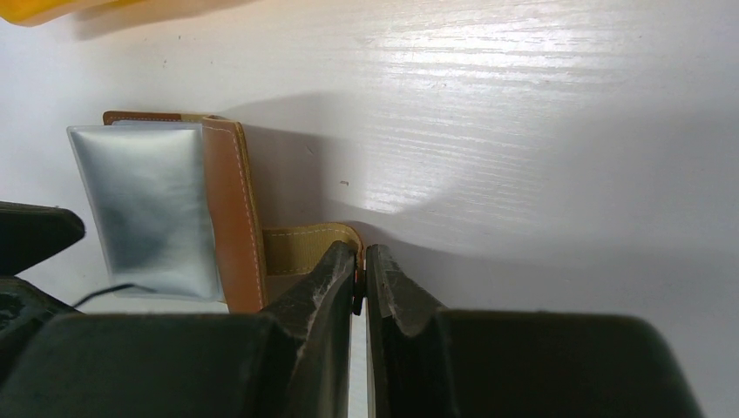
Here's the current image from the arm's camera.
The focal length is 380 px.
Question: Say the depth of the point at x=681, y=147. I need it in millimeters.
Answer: 105mm

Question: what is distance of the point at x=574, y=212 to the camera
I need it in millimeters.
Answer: 121mm

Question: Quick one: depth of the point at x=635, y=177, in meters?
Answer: 0.111m

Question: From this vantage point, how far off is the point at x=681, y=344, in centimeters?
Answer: 11.4cm

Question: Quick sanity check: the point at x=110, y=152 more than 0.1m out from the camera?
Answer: yes

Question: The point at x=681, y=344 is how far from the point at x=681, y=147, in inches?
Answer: 2.4in

